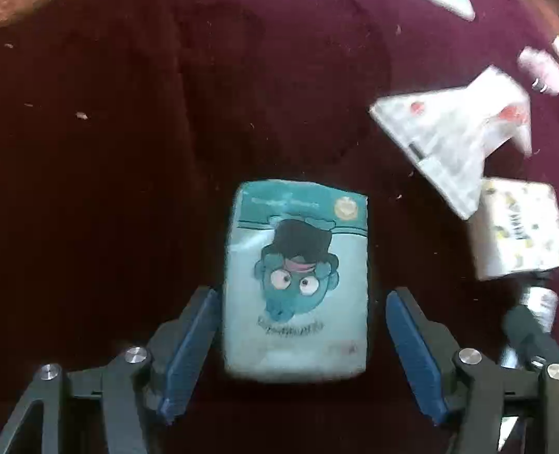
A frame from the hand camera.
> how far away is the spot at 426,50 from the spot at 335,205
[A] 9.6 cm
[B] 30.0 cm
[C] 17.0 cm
C
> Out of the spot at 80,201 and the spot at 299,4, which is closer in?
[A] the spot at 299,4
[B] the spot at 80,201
B
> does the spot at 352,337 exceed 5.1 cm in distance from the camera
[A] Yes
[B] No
A
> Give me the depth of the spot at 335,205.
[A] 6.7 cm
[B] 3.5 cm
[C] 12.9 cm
C
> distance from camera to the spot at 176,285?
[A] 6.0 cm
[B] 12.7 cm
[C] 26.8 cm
B
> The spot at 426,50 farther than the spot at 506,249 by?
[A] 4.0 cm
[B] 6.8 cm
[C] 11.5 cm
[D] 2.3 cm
B
